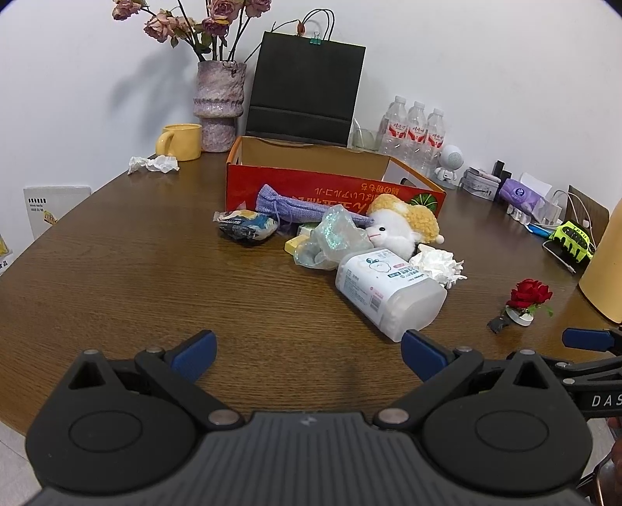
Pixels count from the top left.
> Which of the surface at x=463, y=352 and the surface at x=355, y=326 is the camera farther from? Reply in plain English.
That would be the surface at x=355, y=326.
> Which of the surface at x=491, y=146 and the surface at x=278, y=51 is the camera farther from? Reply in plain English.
That would be the surface at x=491, y=146.
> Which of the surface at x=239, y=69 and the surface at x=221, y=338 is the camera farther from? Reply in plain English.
That would be the surface at x=239, y=69.
